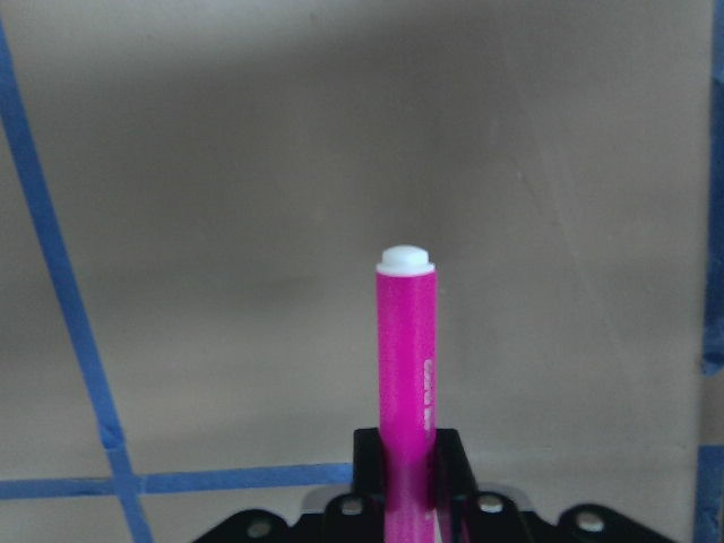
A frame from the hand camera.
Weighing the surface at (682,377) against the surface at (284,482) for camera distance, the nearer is the surface at (682,377).
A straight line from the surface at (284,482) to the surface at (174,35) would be 17.8 cm long.
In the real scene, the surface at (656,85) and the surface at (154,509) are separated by 25.8 cm, point to point.
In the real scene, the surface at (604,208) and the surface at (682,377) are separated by 7.1 cm, point to point.
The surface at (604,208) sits 17.8 cm from the camera.
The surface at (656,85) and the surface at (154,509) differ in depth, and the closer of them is the surface at (656,85).
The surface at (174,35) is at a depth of 17.7 cm.
